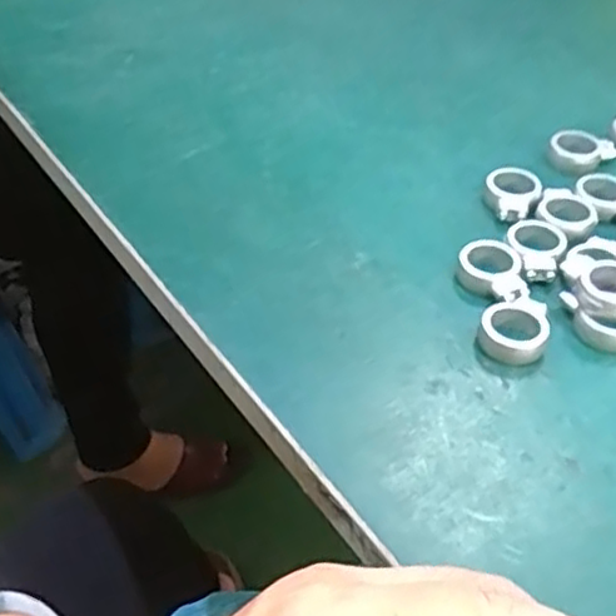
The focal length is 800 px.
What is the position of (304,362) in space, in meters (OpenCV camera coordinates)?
(-0.001, 0.021, 0.309)

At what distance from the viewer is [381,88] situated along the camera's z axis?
47.4 cm

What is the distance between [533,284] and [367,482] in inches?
4.84

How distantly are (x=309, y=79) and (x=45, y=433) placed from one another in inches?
32.08

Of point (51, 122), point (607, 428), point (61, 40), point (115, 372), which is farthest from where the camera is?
point (115, 372)

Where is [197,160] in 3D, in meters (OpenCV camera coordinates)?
(-0.057, -0.076, 0.412)

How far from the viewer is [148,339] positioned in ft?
4.02

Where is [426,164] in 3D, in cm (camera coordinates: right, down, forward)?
(6.0, -7.3, 41.3)

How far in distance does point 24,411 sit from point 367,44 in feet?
2.58

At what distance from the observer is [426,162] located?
16.26 inches

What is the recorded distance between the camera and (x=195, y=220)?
37.6cm

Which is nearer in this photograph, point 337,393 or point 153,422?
point 337,393

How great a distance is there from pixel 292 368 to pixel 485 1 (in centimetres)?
37.2

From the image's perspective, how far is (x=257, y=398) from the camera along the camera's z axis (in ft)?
0.96

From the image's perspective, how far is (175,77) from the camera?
18.92 inches

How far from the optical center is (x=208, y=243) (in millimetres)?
362

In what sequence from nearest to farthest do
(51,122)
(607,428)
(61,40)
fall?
1. (607,428)
2. (51,122)
3. (61,40)

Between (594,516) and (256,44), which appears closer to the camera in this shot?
(594,516)

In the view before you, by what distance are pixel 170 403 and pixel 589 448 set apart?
35.16 inches

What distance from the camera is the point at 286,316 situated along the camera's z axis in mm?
327

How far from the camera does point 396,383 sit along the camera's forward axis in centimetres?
30.0

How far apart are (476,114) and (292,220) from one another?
0.14 metres

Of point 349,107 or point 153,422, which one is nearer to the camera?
point 349,107
